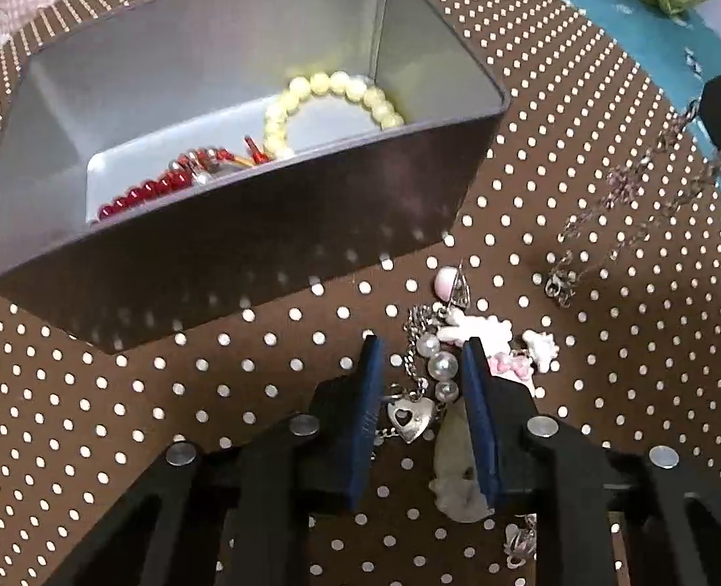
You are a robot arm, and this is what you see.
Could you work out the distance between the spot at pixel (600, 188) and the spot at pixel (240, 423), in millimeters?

~179 mm

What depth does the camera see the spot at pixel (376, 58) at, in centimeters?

The depth is 15.5 cm.

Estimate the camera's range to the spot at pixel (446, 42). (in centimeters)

10.0 cm, roughly.

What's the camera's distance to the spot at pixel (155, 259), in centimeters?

About 8.5 cm from the camera.

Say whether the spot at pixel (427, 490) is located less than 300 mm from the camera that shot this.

Yes

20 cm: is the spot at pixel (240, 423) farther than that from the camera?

No

